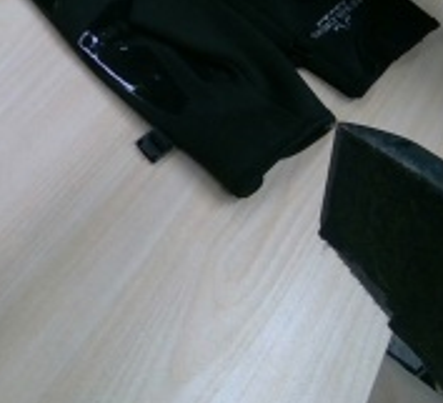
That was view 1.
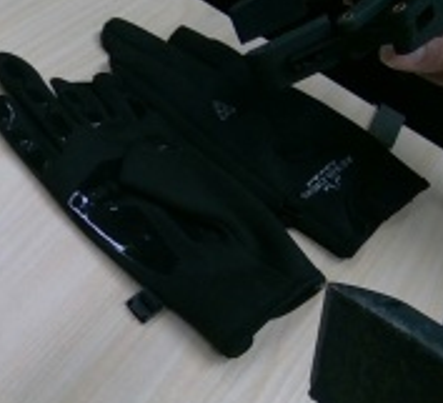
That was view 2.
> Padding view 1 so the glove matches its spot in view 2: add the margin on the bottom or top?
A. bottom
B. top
B
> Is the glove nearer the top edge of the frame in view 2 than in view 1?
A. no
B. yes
A
